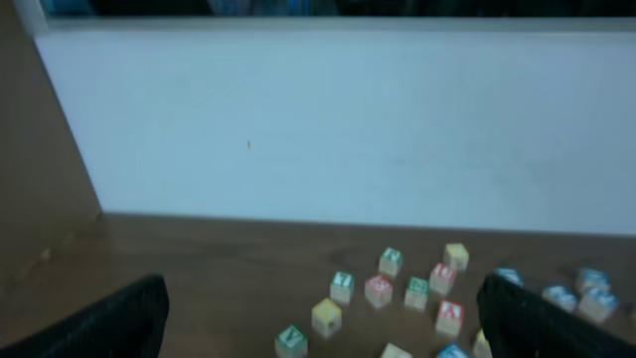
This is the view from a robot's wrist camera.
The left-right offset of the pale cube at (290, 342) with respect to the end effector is 3.7 centimeters left.
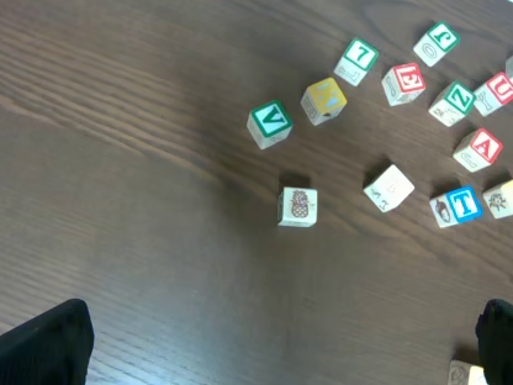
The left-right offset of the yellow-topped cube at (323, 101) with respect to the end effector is 4.0 centimeters right.
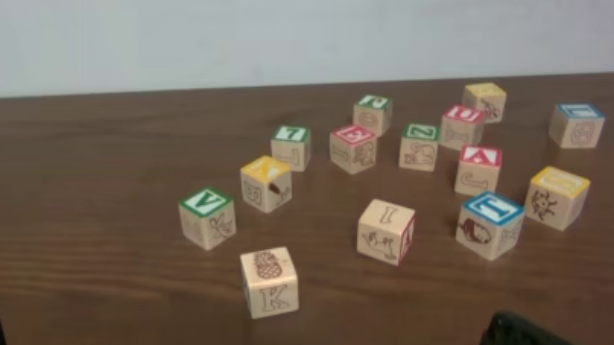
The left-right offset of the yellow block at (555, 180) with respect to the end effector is 22.7 centimeters right.
